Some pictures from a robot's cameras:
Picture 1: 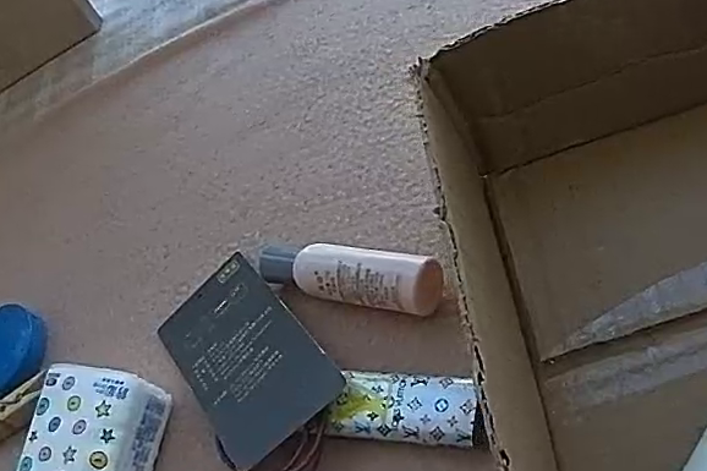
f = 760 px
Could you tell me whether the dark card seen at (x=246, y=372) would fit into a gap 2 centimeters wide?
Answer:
nope
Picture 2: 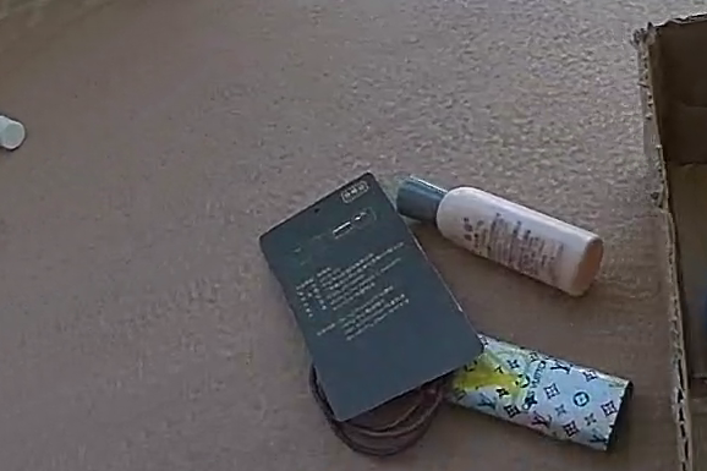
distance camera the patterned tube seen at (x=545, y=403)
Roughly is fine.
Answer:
21 centimeters
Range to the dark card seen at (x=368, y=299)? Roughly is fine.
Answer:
25 centimeters
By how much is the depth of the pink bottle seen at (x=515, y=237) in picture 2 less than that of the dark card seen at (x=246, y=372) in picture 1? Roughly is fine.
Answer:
4 centimeters
